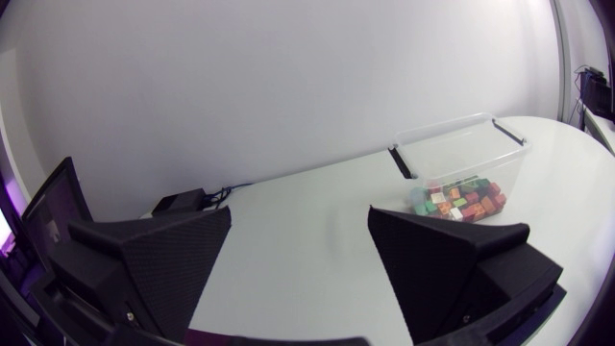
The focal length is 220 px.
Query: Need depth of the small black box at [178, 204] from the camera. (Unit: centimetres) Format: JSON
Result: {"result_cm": 73.2}
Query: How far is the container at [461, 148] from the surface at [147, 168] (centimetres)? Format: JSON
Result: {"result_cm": 121.6}
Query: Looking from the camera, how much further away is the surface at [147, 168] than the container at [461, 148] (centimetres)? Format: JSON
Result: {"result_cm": 26.5}
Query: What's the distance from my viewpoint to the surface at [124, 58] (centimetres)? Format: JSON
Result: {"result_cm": 58.3}
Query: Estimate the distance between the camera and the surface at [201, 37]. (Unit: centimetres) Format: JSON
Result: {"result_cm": 57.6}
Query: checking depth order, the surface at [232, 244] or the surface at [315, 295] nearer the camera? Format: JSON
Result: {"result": "surface at [315, 295]"}
